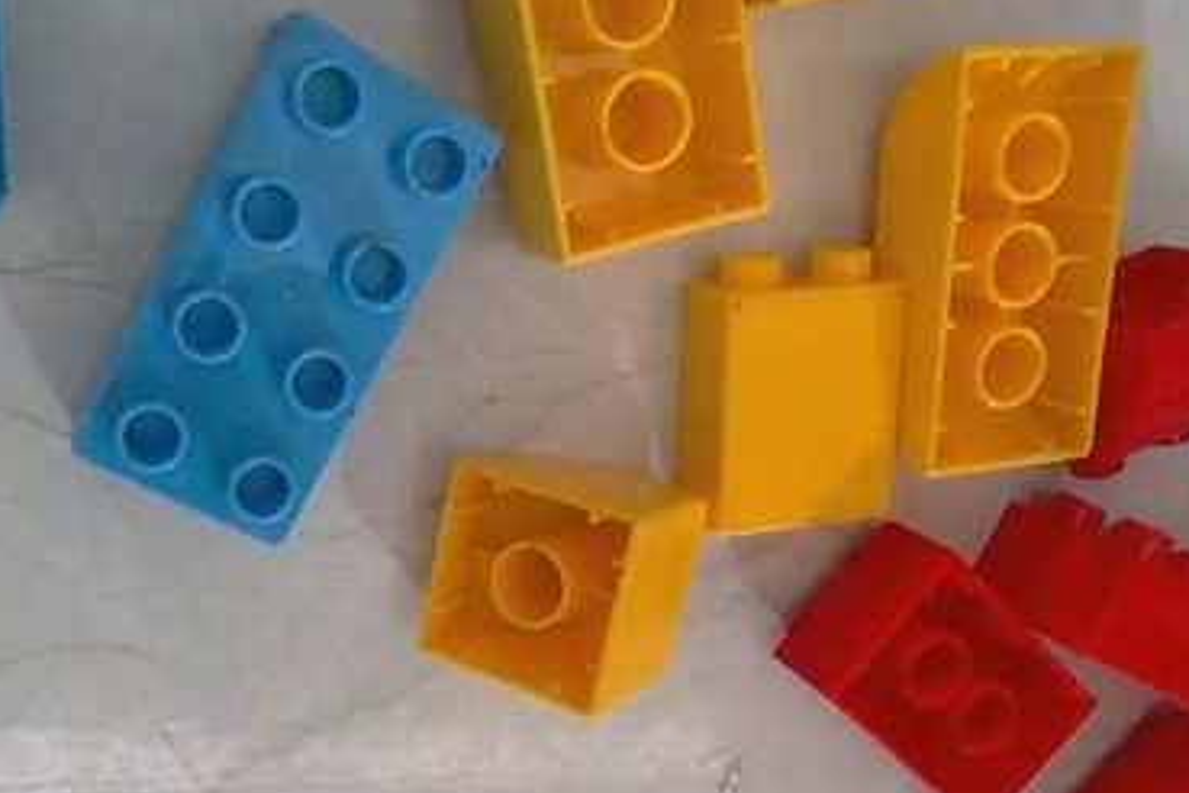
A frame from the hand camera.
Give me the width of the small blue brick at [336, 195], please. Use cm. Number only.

3.1

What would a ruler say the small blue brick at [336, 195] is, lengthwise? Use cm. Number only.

6.1

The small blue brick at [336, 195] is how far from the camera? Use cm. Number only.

16.3

